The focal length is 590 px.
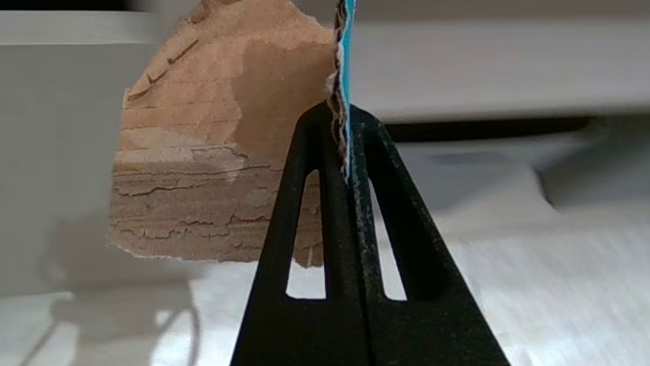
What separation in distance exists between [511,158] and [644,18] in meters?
0.166

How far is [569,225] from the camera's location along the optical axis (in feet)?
2.991

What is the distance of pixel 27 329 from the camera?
2.290 feet

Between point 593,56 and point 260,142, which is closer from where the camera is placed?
point 260,142

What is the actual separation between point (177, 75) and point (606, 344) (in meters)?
0.891

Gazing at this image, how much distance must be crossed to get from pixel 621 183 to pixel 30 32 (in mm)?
702

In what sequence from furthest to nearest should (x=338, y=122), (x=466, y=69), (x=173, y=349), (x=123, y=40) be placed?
(x=173, y=349), (x=466, y=69), (x=123, y=40), (x=338, y=122)

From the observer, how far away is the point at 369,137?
11.9 cm

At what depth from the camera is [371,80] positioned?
0.411 metres

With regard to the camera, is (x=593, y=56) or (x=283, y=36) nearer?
(x=283, y=36)

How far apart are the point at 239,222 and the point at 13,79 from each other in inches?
6.23

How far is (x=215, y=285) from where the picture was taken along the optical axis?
0.780 m

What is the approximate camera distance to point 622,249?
94.3 centimetres

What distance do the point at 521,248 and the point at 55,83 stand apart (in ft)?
2.562

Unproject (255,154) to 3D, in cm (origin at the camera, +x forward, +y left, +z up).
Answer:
(14.5, 1.8, 0.7)

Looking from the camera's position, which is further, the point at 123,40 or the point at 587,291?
the point at 587,291

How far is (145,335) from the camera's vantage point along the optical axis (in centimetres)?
73.3

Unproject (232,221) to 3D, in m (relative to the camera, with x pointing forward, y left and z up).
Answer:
(0.148, 0.024, -0.010)

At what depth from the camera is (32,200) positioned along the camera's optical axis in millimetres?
397

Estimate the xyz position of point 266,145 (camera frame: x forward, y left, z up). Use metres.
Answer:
(0.144, 0.015, 0.010)

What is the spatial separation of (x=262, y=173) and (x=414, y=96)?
11.39 inches

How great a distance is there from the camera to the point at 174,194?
14.8 cm

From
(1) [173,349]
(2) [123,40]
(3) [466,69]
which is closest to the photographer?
(2) [123,40]
